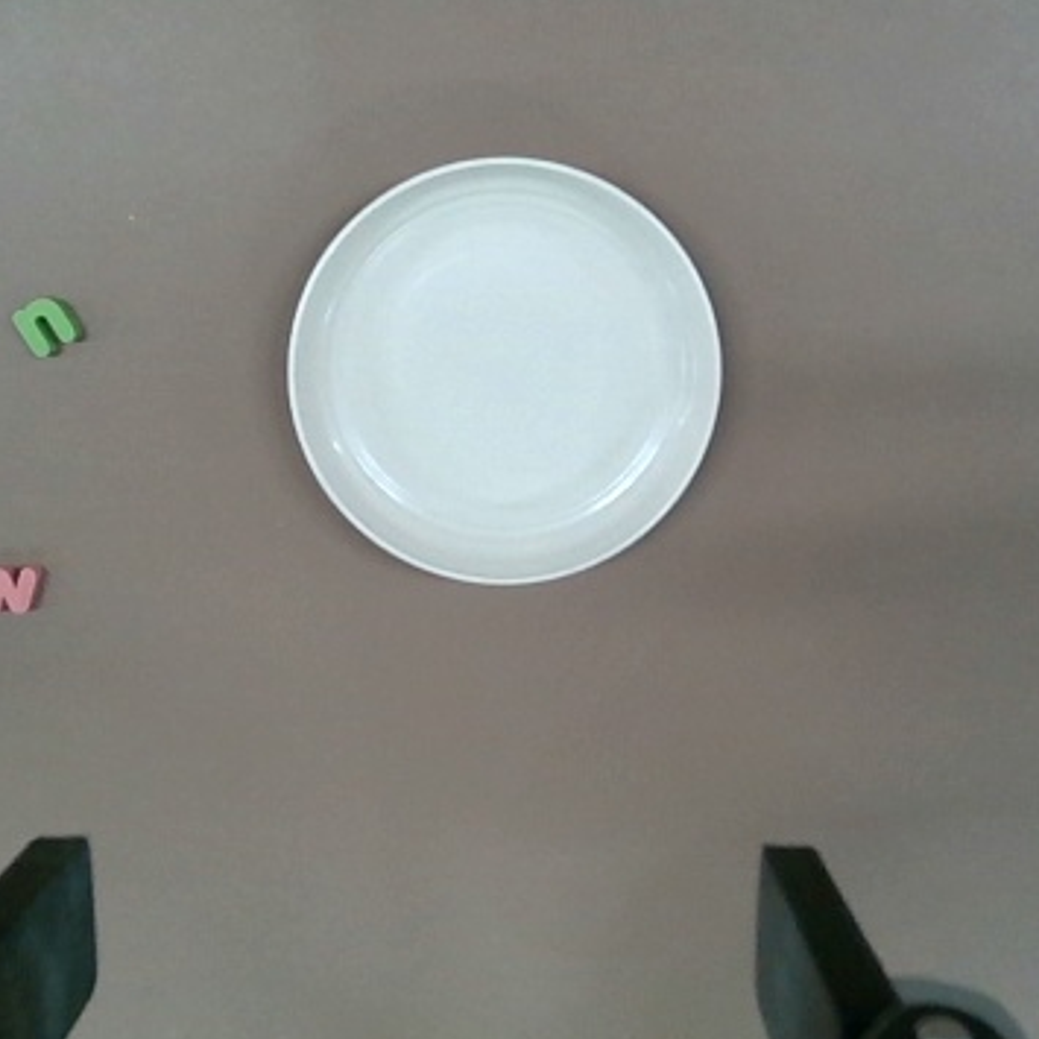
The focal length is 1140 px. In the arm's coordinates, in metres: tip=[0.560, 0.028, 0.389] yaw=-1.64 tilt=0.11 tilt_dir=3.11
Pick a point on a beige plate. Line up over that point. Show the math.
Beige plate: pixel (504, 373)
Going straight down, the gripper lands at: (475, 398)
Gap right in the image ≈ 0.014 m
Gap up in the image ≈ 0.012 m
Image right, in the arm's axes = (cos(yaw), sin(yaw)) = (cos(-1.64), sin(-1.64)) = (-0.069, -0.998)
Image up, in the arm's axes = (-sin(yaw), cos(yaw)) = (0.998, -0.069)
Move = gap right × image right + gap up × image up = 0.014 × (-0.069, -0.998) + 0.012 × (0.998, -0.069) = (0.011, -0.015) m
Goal = tip + move = (0.560, 0.028) + (0.011, -0.015) = (0.571, 0.013) m
Length of the move = √(0.011² + (-0.015)²) = 0.019 m
Lined up already (within 0.02 m)? 0.019 < 0.02, so yes
